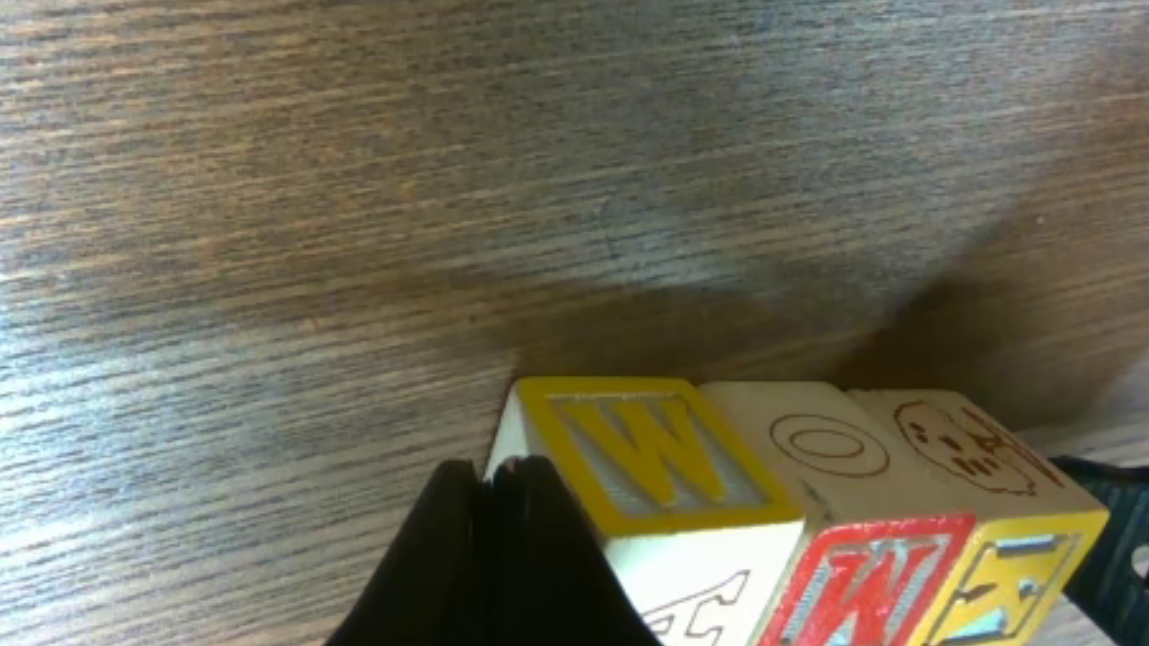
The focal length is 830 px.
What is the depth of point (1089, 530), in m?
0.122
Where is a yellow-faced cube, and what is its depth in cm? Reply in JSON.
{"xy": [692, 515], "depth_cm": 9.6}
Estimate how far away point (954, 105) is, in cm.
11.8
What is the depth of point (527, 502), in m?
0.081
